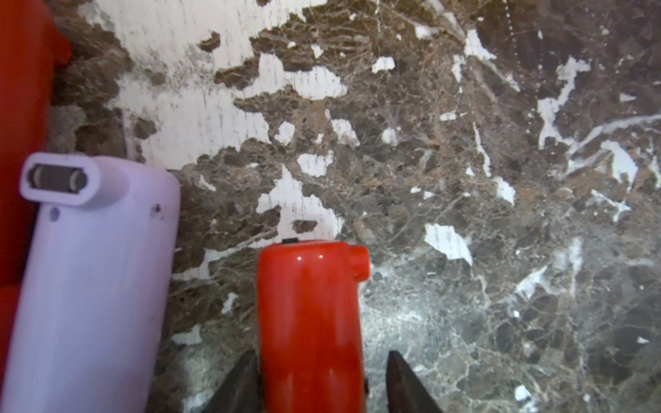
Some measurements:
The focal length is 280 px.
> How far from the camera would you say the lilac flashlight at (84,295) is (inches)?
2.9
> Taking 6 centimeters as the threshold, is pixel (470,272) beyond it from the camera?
yes
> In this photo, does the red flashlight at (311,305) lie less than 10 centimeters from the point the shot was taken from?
yes
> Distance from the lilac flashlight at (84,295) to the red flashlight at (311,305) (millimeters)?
62
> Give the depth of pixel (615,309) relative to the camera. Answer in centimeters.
14.8
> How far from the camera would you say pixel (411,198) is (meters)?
0.127
